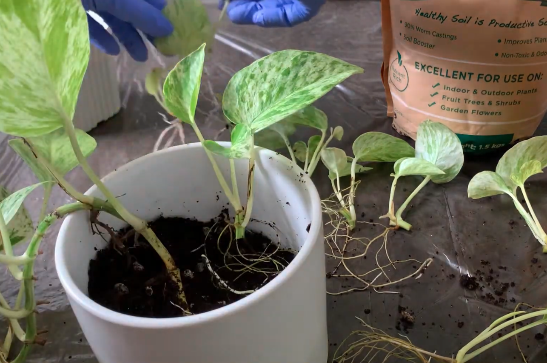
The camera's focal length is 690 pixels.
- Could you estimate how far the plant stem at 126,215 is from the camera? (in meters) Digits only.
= 0.345
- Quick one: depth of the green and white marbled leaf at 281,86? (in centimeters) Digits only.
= 35.1
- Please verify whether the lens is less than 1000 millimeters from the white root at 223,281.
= Yes.
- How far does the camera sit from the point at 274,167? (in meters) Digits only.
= 0.383
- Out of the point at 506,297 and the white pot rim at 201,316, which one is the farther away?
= point at 506,297
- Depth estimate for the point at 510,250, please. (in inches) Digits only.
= 21.3
